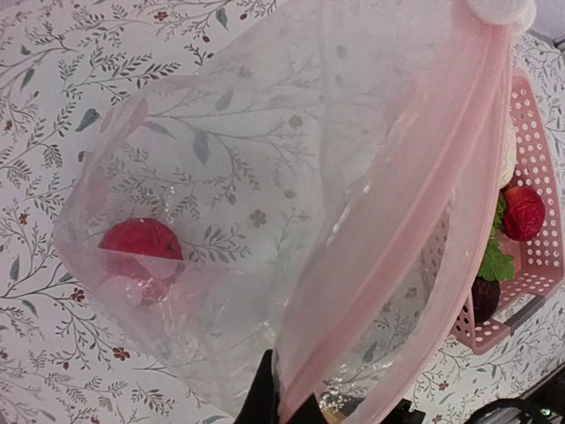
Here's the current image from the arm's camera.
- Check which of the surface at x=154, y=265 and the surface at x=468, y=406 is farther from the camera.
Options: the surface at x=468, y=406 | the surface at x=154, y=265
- the surface at x=468, y=406
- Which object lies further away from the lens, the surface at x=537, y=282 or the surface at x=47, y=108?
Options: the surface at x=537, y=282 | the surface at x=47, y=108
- the surface at x=537, y=282
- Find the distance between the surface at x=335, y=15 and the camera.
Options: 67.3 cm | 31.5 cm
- 31.5 cm
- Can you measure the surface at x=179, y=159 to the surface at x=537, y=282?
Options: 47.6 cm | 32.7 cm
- 47.6 cm
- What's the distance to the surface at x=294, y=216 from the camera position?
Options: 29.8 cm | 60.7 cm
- 29.8 cm
